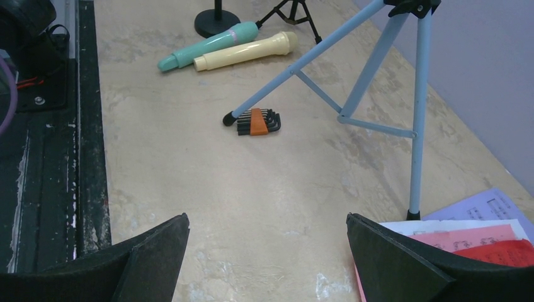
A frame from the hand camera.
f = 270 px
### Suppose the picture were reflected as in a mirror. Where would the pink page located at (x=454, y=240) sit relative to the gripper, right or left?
left

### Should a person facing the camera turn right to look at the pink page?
no

